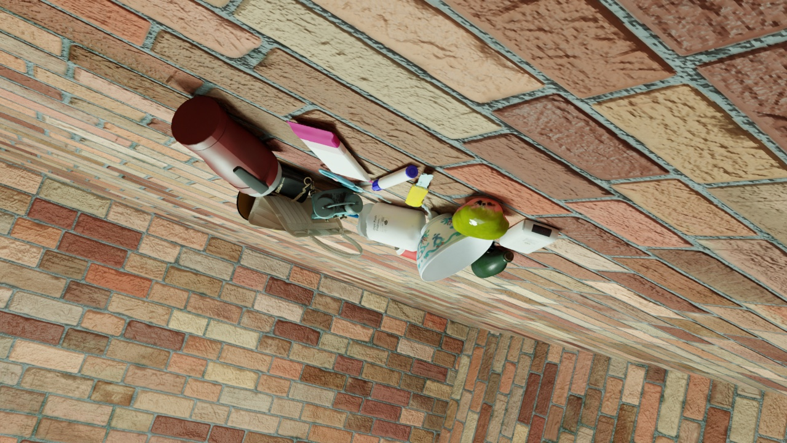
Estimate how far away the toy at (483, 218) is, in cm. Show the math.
Edges: (452, 221), (508, 222)
Actual size parallel to the image plane ≈ 8.7 cm
Size in pixels = √((508 - 452)² + (222 - 221)²) = 56 px
Focal length ≈ 560 px
Distance = focal length × actual size / size in pixels = 560 × 8.7 / 56 = 87.0 cm
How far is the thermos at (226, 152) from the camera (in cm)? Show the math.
Edges: (179, 106), (274, 190)
Actual size parallel to the image plane ≈ 19.2 cm
Size in pixels = √((274 - 179)² + (190 - 106)²) = 127 px
Distance = focal length × actual size / size in pixels = 560 × 19.2 / 127 = 84.7 cm
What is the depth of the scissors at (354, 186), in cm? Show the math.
Edges: (320, 168), (389, 203)
Actual size parallel to the image plane ≈ 13.1 cm
Size in pixels = √((389 - 320)² + (203 - 168)²) = 77 px
Distance = focal length × actual size / size in pixels = 560 × 13.1 / 77 = 95.3 cm
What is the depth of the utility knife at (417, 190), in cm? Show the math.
Edges: (426, 173), (411, 206)
Actual size parallel to the image plane ≈ 5.7 cm
Size in pixels = √((426 - 411)² + (206 - 173)²) = 36 px
Distance = focal length × actual size / size in pixels = 560 × 5.7 / 36 = 88.7 cm
